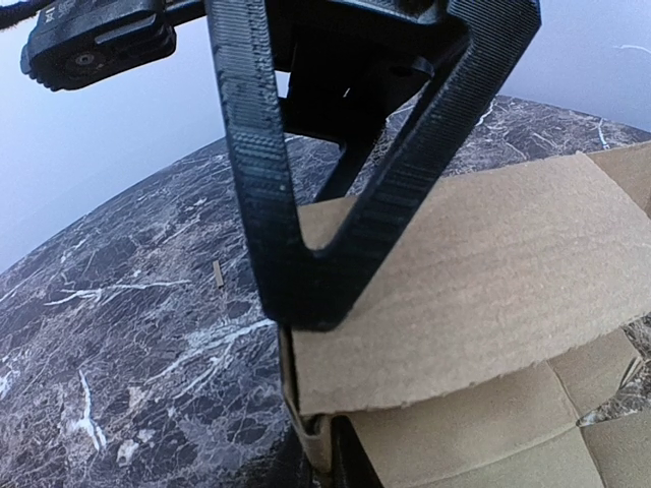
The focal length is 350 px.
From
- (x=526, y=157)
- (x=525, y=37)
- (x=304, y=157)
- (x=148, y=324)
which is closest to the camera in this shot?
(x=525, y=37)

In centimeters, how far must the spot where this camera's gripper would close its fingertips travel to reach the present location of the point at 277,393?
7.7

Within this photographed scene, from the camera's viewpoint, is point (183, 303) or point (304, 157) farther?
point (304, 157)

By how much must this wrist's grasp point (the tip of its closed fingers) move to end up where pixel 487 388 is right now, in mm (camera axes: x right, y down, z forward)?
(75, 11, 44)

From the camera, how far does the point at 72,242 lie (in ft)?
1.149

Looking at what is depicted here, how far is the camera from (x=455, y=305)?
0.067 metres

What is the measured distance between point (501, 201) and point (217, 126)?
0.531 metres

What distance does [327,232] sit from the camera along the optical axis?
0.084 metres

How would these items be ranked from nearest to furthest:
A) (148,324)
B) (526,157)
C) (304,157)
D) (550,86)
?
(148,324)
(526,157)
(304,157)
(550,86)

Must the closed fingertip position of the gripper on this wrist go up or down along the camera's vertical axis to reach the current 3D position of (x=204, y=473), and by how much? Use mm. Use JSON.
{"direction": "down", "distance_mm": 52}

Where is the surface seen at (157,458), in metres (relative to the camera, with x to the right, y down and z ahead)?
(-0.080, 0.107, 0.141)

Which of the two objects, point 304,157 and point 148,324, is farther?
point 304,157

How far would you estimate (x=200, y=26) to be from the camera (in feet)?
1.477

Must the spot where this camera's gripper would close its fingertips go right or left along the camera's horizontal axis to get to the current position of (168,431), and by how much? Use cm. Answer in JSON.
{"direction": "left", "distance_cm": 8.0}

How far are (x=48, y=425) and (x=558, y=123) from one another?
1.923ft

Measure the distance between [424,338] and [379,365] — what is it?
0.034 feet

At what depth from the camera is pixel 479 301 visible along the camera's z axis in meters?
0.066

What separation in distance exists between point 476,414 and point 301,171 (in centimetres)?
28.4

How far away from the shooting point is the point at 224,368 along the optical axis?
0.181 meters

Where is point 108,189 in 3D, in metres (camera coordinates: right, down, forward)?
(-0.308, -0.082, 0.448)

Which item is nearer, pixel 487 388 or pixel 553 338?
pixel 553 338

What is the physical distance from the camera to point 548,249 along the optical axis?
7.1 cm

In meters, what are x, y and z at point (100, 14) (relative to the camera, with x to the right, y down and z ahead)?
(-0.057, -0.061, 0.065)

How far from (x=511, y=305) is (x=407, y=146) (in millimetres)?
39

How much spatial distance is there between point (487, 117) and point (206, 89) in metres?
0.417

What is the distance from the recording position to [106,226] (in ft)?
1.177

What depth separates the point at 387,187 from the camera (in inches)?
2.36
